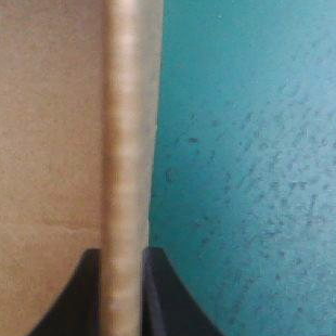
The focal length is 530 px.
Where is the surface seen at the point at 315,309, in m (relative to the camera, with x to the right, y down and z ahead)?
(0.071, 0.069, 0.274)

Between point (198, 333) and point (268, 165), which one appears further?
point (268, 165)

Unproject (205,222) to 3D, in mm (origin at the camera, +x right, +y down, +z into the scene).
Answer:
(20, 29, 293)

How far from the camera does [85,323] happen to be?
8.7 centimetres

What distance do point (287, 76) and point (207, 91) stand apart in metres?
0.044

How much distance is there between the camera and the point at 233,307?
281 mm

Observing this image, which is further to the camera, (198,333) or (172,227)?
(172,227)

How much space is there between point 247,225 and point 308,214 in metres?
0.031

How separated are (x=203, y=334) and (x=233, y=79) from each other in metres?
0.236

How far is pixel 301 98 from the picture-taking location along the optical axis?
0.298 m

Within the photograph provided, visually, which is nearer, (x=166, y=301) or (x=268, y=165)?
(x=166, y=301)

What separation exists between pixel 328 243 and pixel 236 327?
0.063 meters

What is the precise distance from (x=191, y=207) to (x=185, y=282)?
40 millimetres

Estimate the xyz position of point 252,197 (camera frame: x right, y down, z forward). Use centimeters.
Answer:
(4.4, 1.6, 29.1)

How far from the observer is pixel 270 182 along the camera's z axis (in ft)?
0.956

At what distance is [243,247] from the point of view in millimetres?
286

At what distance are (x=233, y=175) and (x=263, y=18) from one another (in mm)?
94

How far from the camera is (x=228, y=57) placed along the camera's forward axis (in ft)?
1.022

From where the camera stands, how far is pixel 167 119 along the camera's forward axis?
1.018 ft

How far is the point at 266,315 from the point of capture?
0.911 feet

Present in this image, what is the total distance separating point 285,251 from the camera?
0.283 meters
